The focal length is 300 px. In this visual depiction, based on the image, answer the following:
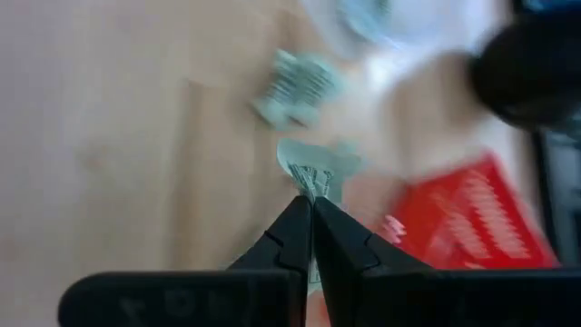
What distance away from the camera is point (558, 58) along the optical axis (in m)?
0.238

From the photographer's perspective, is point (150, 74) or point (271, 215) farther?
point (271, 215)

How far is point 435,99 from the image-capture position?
10.52 inches

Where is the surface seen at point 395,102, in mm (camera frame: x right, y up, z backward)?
(85, 47, -236)

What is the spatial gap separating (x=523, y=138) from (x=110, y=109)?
427 mm

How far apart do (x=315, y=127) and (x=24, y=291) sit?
155 mm

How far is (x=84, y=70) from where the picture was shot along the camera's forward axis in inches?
5.00

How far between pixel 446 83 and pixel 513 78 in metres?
0.055

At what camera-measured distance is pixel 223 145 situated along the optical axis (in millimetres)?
155

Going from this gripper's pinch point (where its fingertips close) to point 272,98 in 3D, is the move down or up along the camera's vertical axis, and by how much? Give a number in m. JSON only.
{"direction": "up", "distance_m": 0.053}

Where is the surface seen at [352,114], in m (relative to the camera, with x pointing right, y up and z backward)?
(0.045, 0.033, -0.208)

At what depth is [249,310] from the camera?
1.43 inches

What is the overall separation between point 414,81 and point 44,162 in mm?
257

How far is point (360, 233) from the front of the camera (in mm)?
78

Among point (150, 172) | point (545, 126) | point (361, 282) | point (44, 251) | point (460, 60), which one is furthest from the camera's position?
point (460, 60)

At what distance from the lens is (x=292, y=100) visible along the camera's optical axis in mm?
169

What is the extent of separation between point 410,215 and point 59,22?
0.745 feet

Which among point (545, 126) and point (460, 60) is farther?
point (460, 60)

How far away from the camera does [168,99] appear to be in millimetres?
144

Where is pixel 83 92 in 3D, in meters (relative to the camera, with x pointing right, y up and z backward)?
(-0.088, 0.030, -0.125)

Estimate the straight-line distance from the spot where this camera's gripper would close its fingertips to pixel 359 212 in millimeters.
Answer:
96

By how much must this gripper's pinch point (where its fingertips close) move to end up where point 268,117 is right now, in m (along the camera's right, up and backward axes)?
(-0.022, 0.043, -0.054)

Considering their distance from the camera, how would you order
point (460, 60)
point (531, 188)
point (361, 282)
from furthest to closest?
point (531, 188)
point (460, 60)
point (361, 282)

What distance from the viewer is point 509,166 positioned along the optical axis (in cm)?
32.3

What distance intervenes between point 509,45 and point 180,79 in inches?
11.34

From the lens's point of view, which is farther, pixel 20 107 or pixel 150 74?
pixel 150 74

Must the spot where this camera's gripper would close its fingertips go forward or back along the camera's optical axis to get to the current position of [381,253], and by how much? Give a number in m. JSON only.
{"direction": "back", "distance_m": 0.042}
